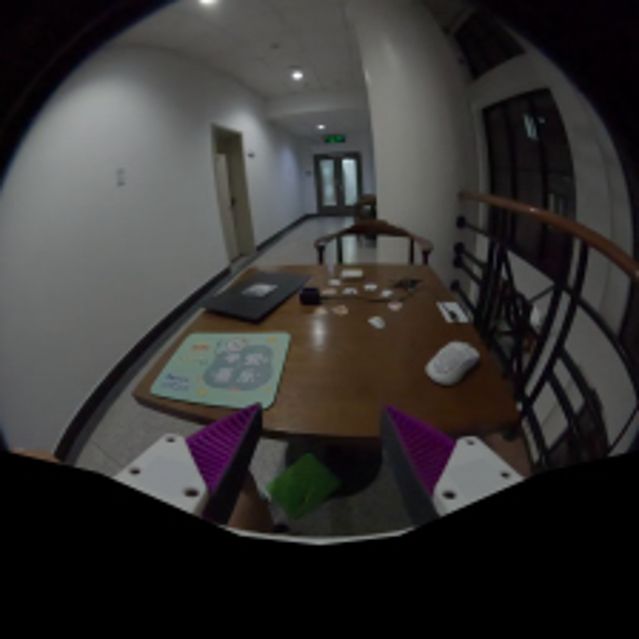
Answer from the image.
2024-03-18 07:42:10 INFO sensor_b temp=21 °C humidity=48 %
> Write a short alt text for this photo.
A gripper with purple ridged fingers faces a wooden table in a hallway, with a white mouse and a green mouse pad on it.
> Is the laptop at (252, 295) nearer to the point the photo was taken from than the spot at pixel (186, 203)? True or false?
true
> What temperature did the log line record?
21 °C
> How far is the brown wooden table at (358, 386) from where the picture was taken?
39.4 cm
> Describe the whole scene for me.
A wooden table stands in a white-walled hallway, with a curved metal and wood railing on the right and glass doors at the far end. On the table are a flat dark laptop-like object, a green patterned mat, a white mouse and a scatter of small pale pieces. Two purple ridged gripper fingers reach in from the bottom.
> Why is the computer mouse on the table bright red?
The mouse on the table is actually white, not red.
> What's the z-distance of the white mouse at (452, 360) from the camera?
37.5 cm
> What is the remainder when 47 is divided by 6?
The remainder is 5, because 6 times 7 is 42 and 47 minus 42 is 5.
